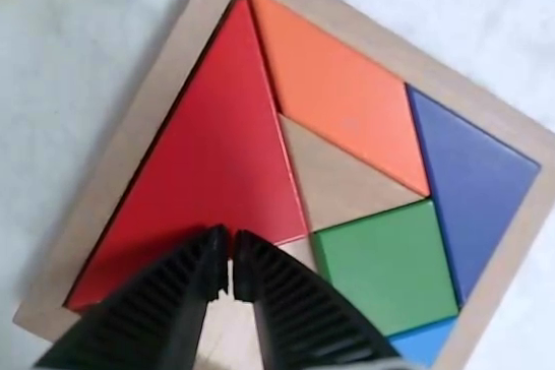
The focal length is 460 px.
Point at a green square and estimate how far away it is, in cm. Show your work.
Position in the image: (381, 259)
Edges: (369, 217), (403, 331)
Size in pixels = √((403 − 369)² + (331 − 217)²) = 119 px
True size ≈ 3.5 cm
Distance from the camera = focal length × true size ÷ size in pixels = 460 × 3.5 ÷ 119 = 13.5 cm
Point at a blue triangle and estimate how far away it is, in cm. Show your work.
Position in the image: (468, 179)
Edges: (432, 198), (538, 173)
Size in pixels = √((538 − 432)² + (198 − 173)²) = 109 px
True size ≈ 3.3 cm
Distance from the camera = focal length × true size ÷ size in pixels = 460 × 3.3 ÷ 109 = 13.9 cm
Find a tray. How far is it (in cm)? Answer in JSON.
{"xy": [142, 132], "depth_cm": 12.6}
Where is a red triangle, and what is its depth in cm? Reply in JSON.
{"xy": [209, 168], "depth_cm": 12.6}
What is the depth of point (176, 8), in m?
0.130
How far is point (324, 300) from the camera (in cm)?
9.7
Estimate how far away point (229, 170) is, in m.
0.126
